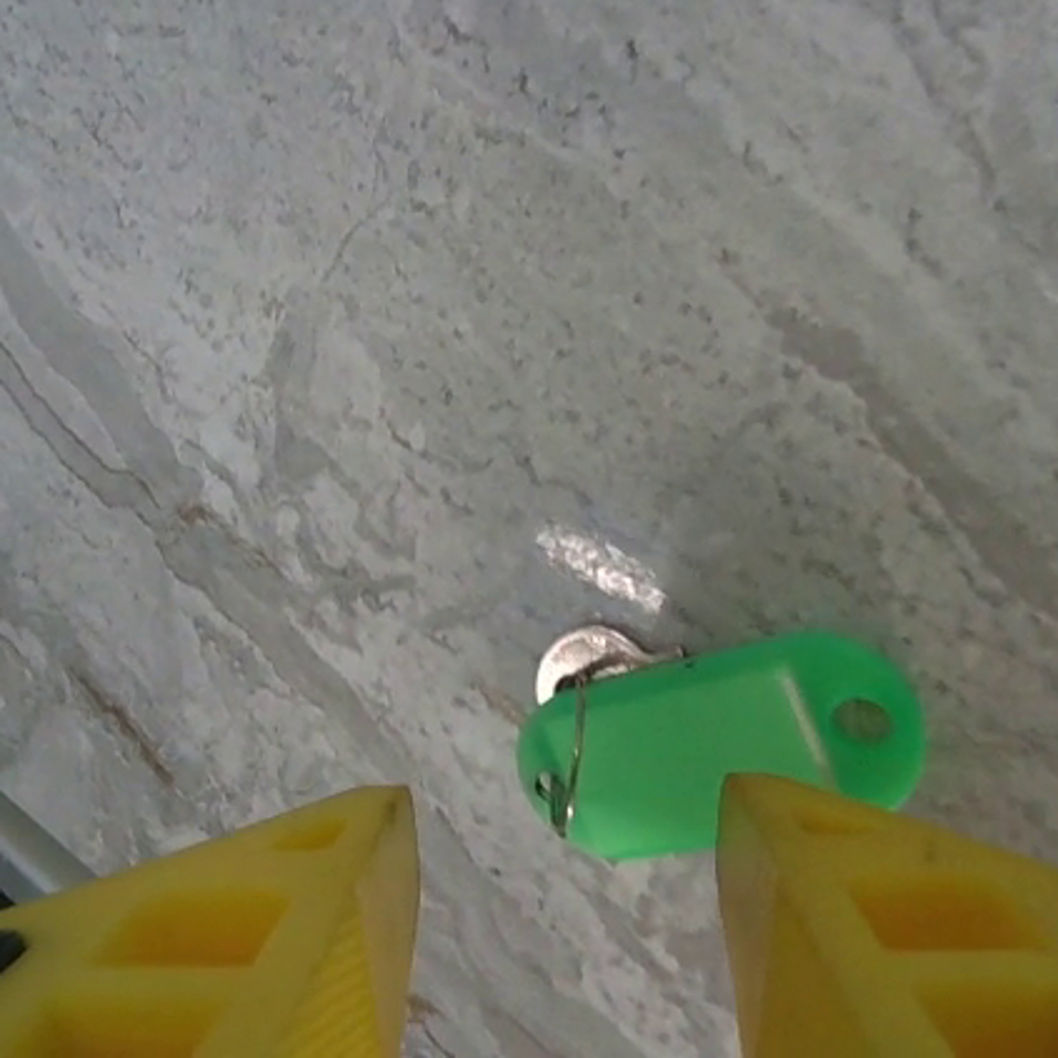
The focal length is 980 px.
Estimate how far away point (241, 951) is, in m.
0.073
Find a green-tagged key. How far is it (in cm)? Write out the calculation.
Pixel: (631, 746)
Edges: (521, 739), (924, 753)
Apparent size = sqrt((924 - 521)^2 + (753 - 739)^2) = 403 px
Actual size: about 4.7 cm
Depth = focal length * actual size / apparent size = 980 * 4.7 / 403 = 11.4 cm
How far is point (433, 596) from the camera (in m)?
0.129
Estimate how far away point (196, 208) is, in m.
0.140
